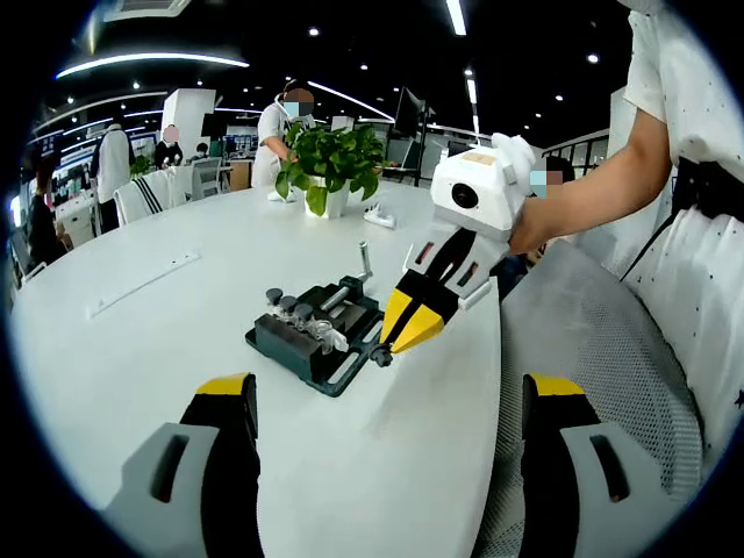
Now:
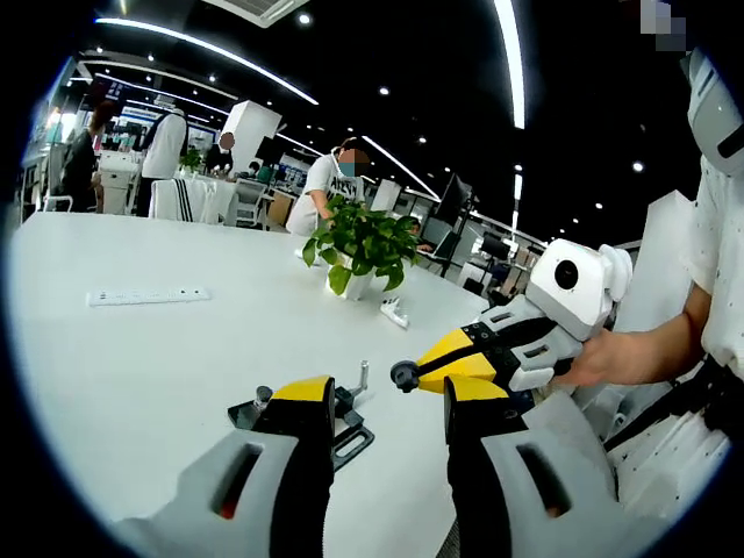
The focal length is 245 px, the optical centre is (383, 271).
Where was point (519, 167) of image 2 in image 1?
[469, 73]
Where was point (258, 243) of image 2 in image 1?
[231, 200]
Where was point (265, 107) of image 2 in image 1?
[197, 88]
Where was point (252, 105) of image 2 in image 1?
[183, 91]
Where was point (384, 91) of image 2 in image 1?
[314, 31]
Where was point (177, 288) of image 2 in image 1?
[167, 262]
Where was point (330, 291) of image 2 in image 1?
[312, 215]
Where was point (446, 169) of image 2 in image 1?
[396, 89]
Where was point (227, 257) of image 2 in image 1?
[205, 221]
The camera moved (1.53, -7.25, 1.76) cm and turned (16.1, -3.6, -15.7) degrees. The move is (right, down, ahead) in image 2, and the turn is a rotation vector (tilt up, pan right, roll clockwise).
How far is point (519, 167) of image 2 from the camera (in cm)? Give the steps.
Match in image 1: (469, 73)
Lens distortion: too large to triangulate
Depth ≈ 345.8 cm
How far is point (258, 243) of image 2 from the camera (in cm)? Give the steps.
Match in image 1: (231, 200)
Lens distortion: too large to triangulate
Depth ≈ 91.2 cm
